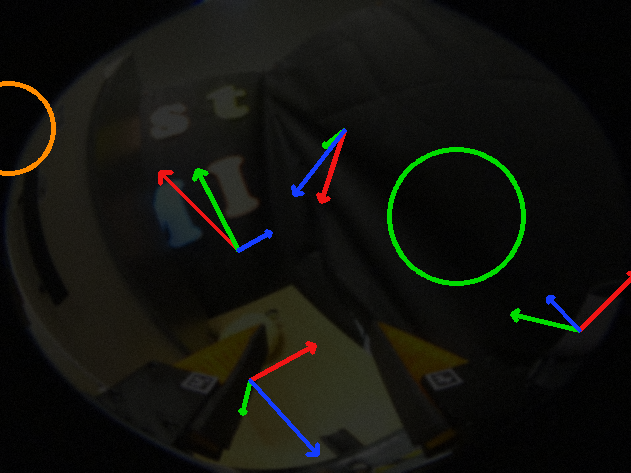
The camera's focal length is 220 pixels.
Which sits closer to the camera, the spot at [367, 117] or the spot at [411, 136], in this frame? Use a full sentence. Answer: Checking the spot at [367, 117] against the spot at [411, 136], the one with less depth is the spot at [411, 136].
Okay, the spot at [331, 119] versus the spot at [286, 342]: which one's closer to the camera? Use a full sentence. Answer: Comparing the spot at [331, 119] and the spot at [286, 342], the smaller distance from the camera belongs to the spot at [286, 342].
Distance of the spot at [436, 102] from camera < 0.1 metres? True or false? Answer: False.
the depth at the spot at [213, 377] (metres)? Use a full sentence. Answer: Looking through the camera, the spot at [213, 377] is about 0.065 metres away.
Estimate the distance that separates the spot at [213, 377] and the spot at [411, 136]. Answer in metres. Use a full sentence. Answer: In the real scene, the spot at [213, 377] and the spot at [411, 136] are separated by 0.633 metres, point to point.
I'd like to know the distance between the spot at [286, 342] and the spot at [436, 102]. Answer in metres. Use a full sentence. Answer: The segment joining the spot at [286, 342] and the spot at [436, 102] has a length of 0.835 metres.
